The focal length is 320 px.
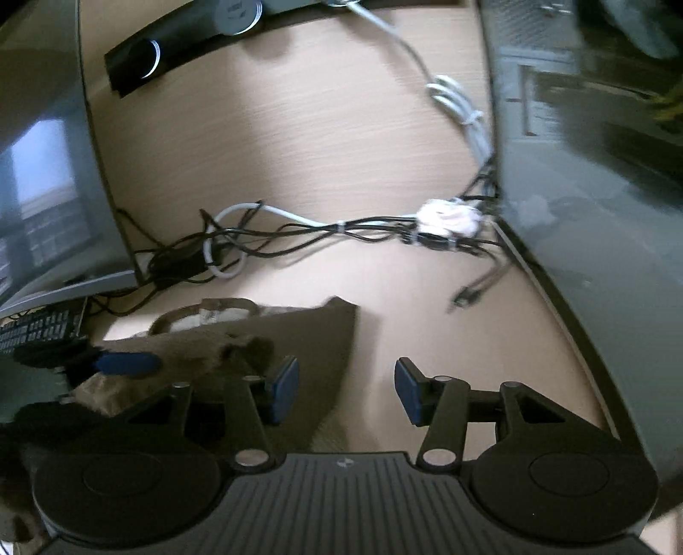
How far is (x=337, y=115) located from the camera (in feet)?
1.116

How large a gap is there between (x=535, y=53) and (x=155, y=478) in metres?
0.296

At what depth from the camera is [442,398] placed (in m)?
0.080

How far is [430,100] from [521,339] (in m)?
0.282

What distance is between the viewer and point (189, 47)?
0.885 feet

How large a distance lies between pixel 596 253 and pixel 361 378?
0.621ft

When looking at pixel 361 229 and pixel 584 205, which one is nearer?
pixel 584 205

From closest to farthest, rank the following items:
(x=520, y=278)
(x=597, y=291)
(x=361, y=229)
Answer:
1. (x=597, y=291)
2. (x=520, y=278)
3. (x=361, y=229)

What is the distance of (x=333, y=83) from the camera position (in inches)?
12.46

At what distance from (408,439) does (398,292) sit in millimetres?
151

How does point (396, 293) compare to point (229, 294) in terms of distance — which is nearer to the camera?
point (396, 293)

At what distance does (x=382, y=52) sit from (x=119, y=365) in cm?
39.7

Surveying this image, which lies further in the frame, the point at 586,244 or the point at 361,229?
the point at 361,229

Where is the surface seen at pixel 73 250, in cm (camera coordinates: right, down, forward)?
(-27.2, -4.1, 23.6)

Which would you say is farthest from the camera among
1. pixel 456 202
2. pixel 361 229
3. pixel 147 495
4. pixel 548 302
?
pixel 361 229

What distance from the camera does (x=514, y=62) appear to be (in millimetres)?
188

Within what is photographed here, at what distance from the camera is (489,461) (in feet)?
0.168

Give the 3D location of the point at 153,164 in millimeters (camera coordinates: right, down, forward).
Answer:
(-271, -182, 374)

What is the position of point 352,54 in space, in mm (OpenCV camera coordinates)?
(11, -271, 292)

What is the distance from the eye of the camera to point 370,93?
32.2cm

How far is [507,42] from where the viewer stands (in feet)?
0.597

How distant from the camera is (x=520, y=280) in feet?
0.916

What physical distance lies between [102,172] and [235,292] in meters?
0.205
